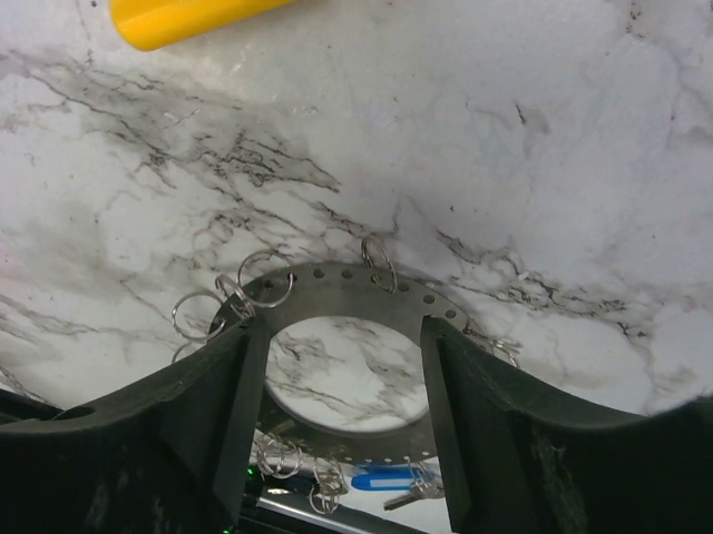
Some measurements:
Question: distance camera the point at (x=506, y=310)
Answer: 18.2 centimetres

Question: Does the point at (x=230, y=168) appear closer to the camera than the point at (x=352, y=320) in this picture? Write 1 for yes and 0 for no.
Answer: 1

Question: How far into the scene is the point at (x=453, y=448), counting from the camera?
Answer: 10.0 centimetres

Question: How far does the point at (x=226, y=297) lie from the point of view of this shot?
Answer: 19.3 centimetres

Question: Which sits further from the lens, the point at (x=124, y=243) or the point at (x=372, y=189)?
Answer: the point at (x=124, y=243)

Question: Report the point-to-point distance between the point at (x=453, y=448) and the point at (x=124, y=243).
Answer: 15.4 centimetres

Question: How long would a straight line from the point at (x=226, y=297) to the point at (x=506, y=310) be?
Answer: 12.0 centimetres

Question: Q: distance between the point at (x=352, y=320) and the point at (x=230, y=168)?
Answer: 8.2 centimetres

